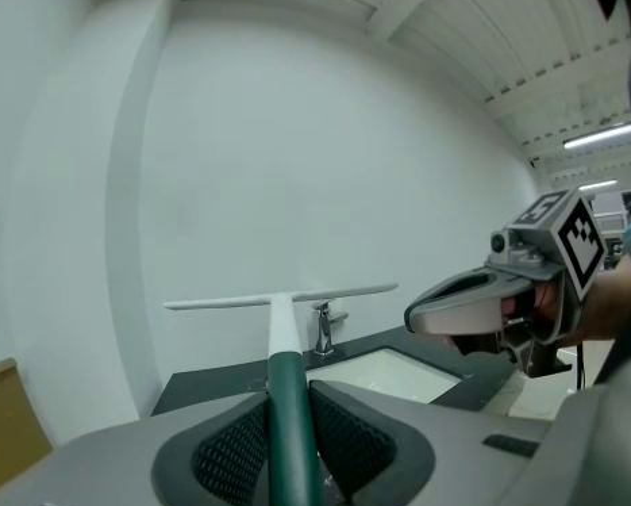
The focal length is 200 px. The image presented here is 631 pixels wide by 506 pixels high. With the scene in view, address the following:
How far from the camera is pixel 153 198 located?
516mm

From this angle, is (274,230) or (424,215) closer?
(274,230)

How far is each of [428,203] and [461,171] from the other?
0.601m

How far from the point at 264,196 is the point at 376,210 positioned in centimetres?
48.2

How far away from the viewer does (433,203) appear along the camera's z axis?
109.4 centimetres

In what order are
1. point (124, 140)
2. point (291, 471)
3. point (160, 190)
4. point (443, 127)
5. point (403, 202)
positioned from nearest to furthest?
point (291, 471), point (124, 140), point (160, 190), point (403, 202), point (443, 127)

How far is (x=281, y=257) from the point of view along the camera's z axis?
0.677 meters

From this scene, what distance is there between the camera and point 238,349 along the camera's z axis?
0.571m

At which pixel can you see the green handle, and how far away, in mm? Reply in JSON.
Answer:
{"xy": [287, 453], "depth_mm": 62}

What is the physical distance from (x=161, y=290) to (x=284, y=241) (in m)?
0.424

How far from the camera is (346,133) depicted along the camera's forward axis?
0.876 m

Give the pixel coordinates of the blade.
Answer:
(280, 301)

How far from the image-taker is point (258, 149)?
68.7 cm

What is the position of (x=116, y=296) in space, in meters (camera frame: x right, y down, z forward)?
(-0.442, 0.083, 0.323)

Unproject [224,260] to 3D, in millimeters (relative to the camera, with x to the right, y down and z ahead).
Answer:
(-280, 18, 594)

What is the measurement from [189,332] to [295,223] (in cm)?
49.9

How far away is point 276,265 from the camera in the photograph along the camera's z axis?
0.665m

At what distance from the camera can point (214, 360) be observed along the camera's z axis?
53.1cm

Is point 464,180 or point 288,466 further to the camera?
point 464,180
